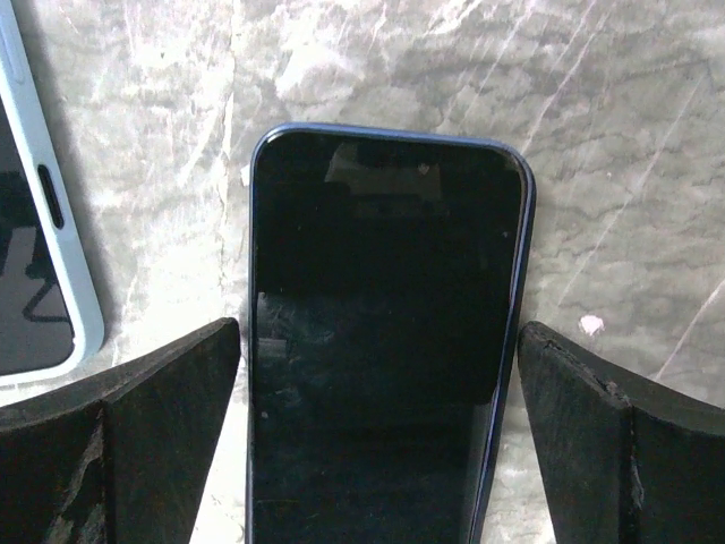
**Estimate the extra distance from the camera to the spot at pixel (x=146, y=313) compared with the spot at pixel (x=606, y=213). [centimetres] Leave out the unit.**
2.3

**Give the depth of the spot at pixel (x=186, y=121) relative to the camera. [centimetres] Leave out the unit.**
14.9

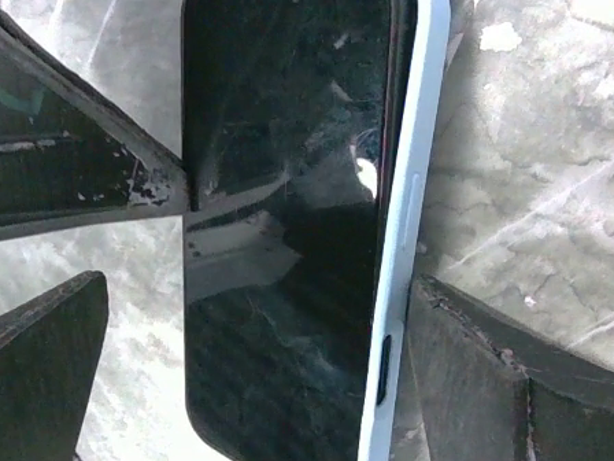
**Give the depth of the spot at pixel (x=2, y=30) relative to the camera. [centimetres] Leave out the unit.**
13.9

